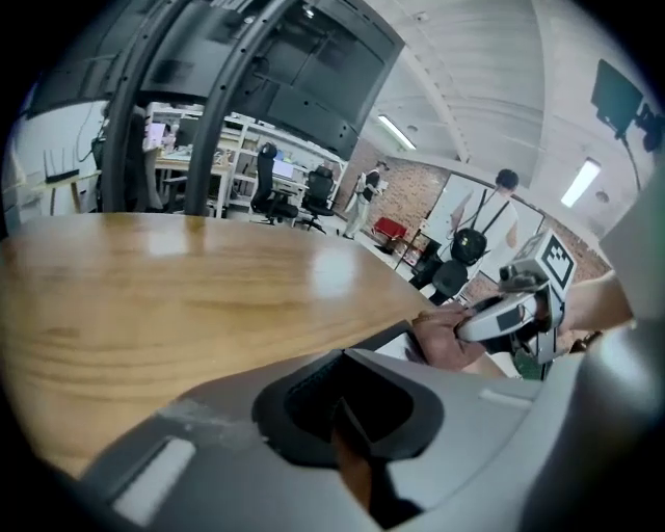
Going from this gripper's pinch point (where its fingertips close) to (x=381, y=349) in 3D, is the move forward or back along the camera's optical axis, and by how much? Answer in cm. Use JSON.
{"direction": "forward", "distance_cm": 4.5}

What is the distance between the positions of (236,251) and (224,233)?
7.0 centimetres

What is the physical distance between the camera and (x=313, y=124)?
353mm

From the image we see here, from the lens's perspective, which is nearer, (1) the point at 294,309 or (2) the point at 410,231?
(1) the point at 294,309

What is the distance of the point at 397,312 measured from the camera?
0.24 meters

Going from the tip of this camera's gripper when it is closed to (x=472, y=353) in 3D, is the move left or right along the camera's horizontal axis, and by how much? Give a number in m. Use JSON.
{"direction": "right", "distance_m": 0.149}

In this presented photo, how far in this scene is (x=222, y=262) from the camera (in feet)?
0.61

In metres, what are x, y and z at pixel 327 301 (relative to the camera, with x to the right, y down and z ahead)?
(-0.010, 0.043, 0.204)

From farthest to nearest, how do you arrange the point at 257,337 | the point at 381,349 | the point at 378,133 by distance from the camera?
the point at 378,133 > the point at 381,349 > the point at 257,337

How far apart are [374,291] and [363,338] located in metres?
0.12

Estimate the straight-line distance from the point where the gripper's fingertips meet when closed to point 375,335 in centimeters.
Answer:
8.3

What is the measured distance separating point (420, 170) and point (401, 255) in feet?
6.63

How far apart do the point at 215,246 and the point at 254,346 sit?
0.18 metres

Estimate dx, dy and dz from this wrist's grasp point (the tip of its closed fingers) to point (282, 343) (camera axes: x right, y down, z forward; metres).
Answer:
(-0.056, 0.013, 0.020)

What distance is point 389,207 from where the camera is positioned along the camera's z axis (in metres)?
3.60

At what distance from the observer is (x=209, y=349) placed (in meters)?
0.10

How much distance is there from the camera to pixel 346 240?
48.2cm

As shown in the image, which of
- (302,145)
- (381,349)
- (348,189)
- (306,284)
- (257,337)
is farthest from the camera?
(348,189)

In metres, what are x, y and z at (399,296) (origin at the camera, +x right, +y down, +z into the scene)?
(0.126, 0.053, 0.295)

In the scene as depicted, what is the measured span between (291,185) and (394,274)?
2.57 metres

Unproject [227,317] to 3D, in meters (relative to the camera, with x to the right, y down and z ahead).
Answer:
(-0.102, 0.045, 0.127)

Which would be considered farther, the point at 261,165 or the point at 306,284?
the point at 261,165

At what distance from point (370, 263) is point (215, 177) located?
2698 millimetres

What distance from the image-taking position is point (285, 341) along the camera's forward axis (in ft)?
0.44

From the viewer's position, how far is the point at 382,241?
3575 millimetres

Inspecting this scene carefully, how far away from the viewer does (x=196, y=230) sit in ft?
0.71

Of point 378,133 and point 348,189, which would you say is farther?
point 348,189
